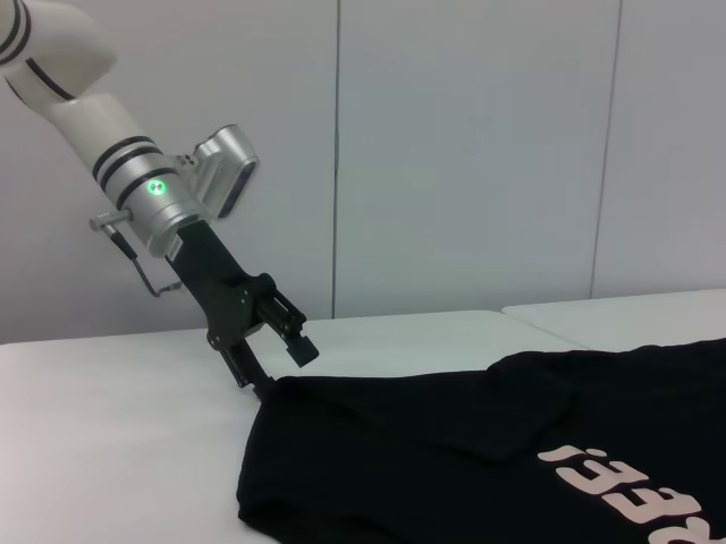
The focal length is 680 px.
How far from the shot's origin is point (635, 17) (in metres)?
0.948

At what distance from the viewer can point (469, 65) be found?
0.897m

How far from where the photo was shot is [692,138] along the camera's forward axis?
1013 mm

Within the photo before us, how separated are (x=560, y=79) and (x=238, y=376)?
626mm

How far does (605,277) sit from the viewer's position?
1025mm

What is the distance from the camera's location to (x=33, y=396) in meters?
0.570

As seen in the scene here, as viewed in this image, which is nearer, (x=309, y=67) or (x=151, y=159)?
(x=151, y=159)

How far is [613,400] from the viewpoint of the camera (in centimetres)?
57.6

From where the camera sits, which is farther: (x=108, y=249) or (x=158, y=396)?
(x=108, y=249)

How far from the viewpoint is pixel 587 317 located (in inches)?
34.68

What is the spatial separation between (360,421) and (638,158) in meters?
0.680

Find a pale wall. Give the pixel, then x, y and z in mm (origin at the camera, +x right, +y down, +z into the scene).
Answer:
(477,149), at (144, -168, 925)

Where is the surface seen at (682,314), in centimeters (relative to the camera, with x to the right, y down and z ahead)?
(41.2, 5.4, 91.6)

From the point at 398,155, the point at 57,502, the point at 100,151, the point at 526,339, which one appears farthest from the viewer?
the point at 398,155

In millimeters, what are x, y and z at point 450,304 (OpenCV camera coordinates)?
(113, 43, 964)

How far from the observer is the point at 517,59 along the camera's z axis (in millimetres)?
914

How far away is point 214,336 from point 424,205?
1.451 feet

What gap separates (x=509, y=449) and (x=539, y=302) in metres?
0.552
